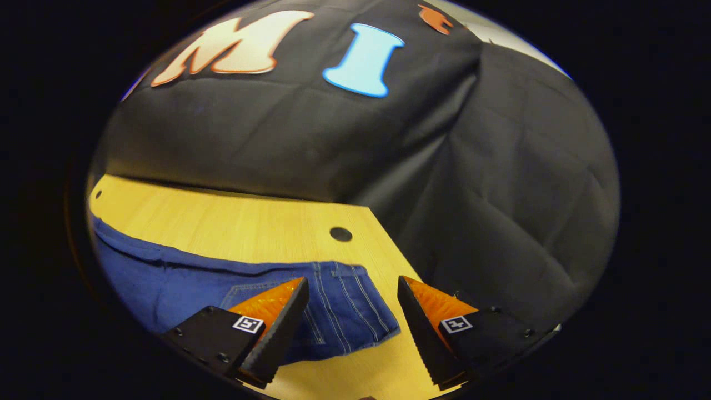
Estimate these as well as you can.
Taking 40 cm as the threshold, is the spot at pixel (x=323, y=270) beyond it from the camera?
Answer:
Nope
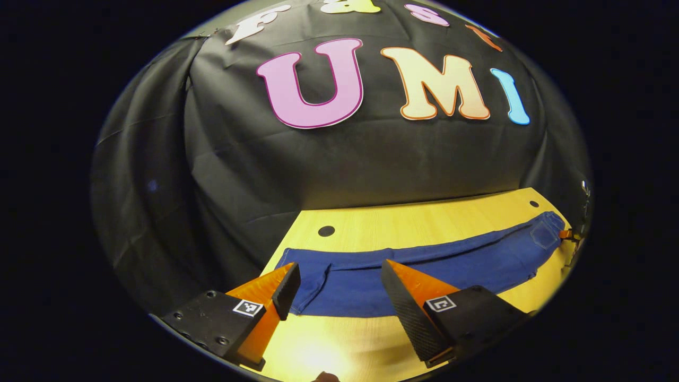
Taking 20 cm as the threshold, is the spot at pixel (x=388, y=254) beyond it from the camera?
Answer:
Yep
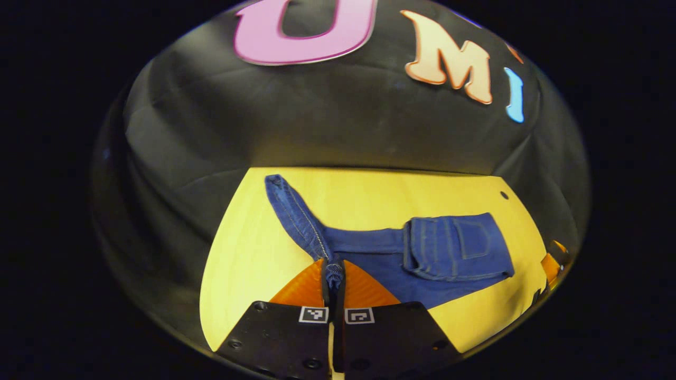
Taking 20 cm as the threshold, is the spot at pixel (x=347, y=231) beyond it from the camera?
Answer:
Yep
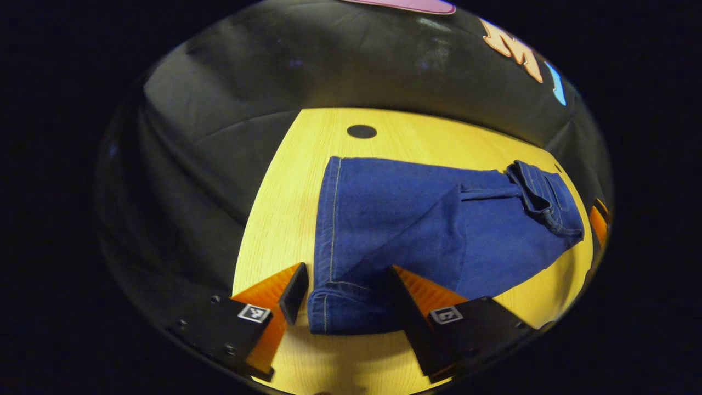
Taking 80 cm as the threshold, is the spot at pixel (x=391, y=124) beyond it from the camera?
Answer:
Nope
